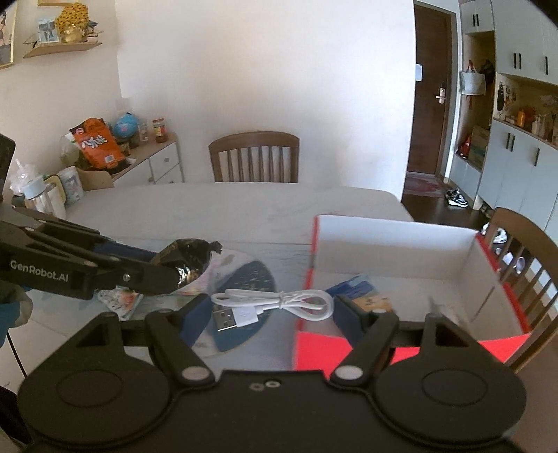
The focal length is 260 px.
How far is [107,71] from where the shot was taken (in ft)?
3.312

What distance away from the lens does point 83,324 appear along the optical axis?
33.9cm

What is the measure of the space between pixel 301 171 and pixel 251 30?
816mm

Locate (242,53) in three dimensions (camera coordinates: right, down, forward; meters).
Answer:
(-0.151, -0.910, 1.044)

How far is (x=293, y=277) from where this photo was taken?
432 mm

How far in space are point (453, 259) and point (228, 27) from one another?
4.396 ft

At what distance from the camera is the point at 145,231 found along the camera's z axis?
1.887 feet

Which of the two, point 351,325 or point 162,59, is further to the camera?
point 162,59

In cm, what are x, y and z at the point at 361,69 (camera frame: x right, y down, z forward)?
(43.1, -82.2, 102.0)

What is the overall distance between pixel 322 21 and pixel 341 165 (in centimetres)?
78.8

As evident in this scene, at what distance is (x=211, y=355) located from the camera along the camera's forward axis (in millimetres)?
312

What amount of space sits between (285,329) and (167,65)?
4.656 feet

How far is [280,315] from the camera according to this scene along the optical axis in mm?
368

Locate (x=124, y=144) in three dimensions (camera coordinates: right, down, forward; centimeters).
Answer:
(-75.8, -47.5, 110.7)

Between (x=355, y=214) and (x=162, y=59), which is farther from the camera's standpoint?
(x=162, y=59)

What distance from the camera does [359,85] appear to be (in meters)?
1.071

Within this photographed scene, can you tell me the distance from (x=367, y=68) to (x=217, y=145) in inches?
33.40

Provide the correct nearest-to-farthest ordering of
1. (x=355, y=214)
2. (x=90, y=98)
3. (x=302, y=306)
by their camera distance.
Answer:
(x=302, y=306) < (x=355, y=214) < (x=90, y=98)

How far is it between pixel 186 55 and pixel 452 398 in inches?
59.06

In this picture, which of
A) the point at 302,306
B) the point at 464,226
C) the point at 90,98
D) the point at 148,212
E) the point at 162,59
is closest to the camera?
the point at 302,306

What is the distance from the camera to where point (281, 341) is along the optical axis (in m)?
0.330

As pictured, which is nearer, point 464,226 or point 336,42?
point 336,42

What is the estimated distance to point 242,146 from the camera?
1.250 m
